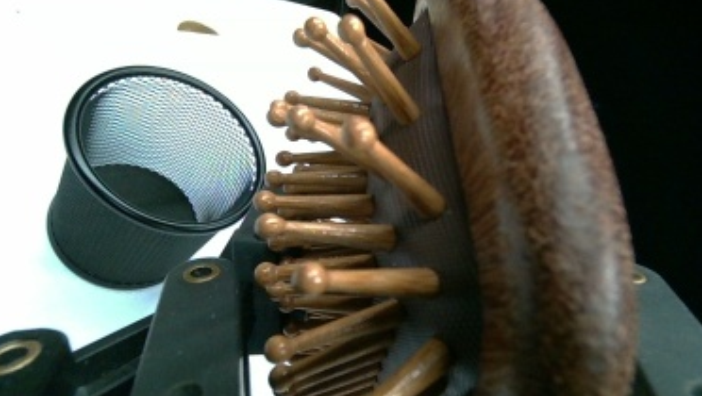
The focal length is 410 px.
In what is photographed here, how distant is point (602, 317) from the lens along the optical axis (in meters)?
0.044

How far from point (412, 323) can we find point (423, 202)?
0.023 metres

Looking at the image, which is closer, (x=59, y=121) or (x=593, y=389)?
(x=593, y=389)

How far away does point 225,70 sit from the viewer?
380mm

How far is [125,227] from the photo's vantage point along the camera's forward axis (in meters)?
0.184

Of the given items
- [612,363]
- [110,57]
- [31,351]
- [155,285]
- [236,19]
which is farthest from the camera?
[236,19]

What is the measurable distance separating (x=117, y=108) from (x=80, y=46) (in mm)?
135

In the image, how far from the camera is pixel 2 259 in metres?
0.216

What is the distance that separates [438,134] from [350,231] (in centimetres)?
2.6

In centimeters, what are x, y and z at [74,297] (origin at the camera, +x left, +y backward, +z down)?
(15.3, -22.8, 5.5)

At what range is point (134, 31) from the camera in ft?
1.109

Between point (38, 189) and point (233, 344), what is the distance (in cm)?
24.3

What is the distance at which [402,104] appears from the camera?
0.082 metres

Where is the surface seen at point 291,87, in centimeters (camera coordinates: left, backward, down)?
(6.1, -42.8, -11.4)

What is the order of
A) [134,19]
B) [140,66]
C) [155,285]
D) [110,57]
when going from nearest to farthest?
[140,66] < [155,285] < [110,57] < [134,19]

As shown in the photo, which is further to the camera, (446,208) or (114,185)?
(114,185)

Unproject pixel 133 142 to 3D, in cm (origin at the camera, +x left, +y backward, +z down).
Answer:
(13.1, -25.0, -3.3)

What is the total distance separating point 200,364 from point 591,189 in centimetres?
5.8

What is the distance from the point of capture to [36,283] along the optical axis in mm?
221

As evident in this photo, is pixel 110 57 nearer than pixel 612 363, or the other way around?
pixel 612 363

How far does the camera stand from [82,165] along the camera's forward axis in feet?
0.538

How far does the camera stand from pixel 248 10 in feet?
1.535

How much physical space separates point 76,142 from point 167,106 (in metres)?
0.066
